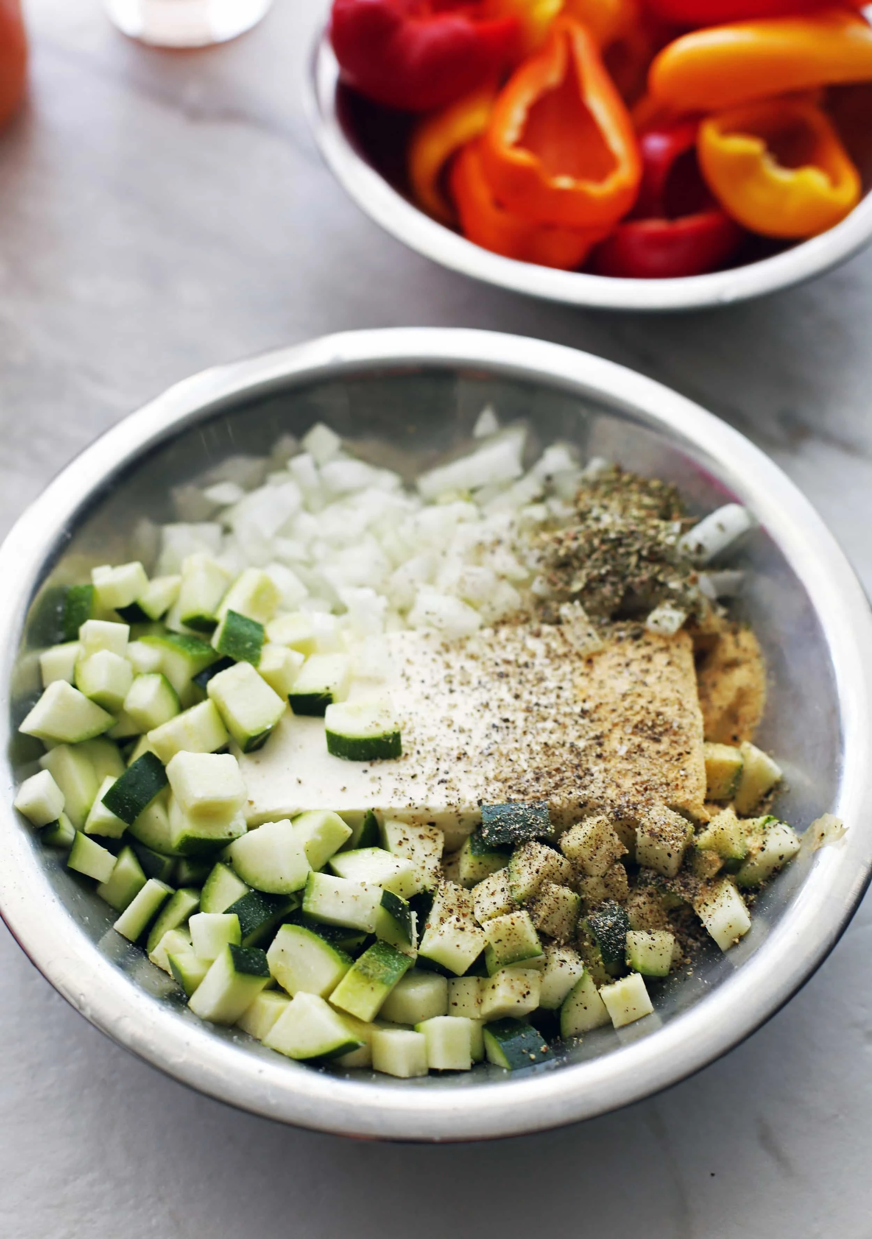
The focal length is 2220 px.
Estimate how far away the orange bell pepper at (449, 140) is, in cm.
66.5
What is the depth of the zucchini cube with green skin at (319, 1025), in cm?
54.1
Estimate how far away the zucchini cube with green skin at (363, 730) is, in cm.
58.0
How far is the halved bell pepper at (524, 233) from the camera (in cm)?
66.1
